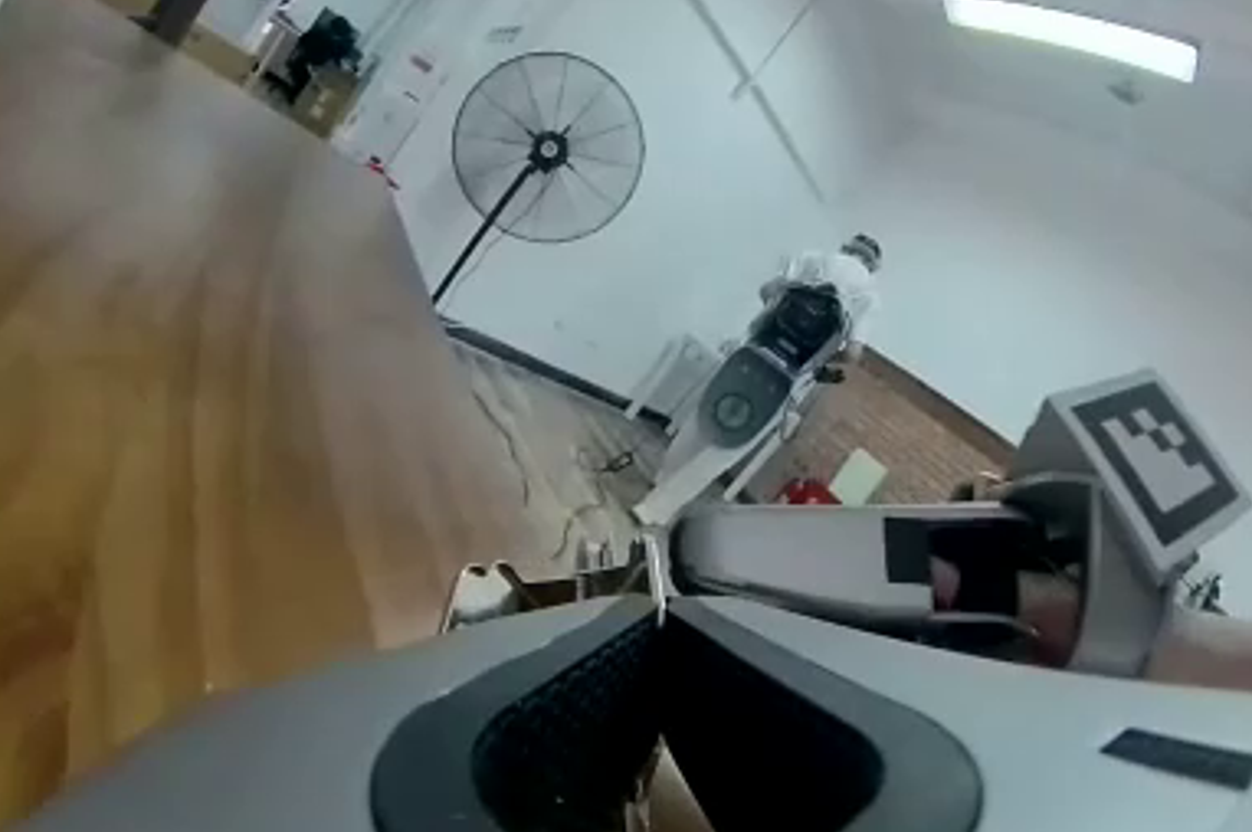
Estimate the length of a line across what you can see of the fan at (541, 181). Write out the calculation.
True size ≈ 74.8 cm
Opposite edges: (458, 172), (630, 192)
Size in the image = √((630 - 458)² + (192 - 172)²) = 173 px
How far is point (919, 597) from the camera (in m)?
0.119
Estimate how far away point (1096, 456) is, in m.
0.119
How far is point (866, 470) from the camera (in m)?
2.838
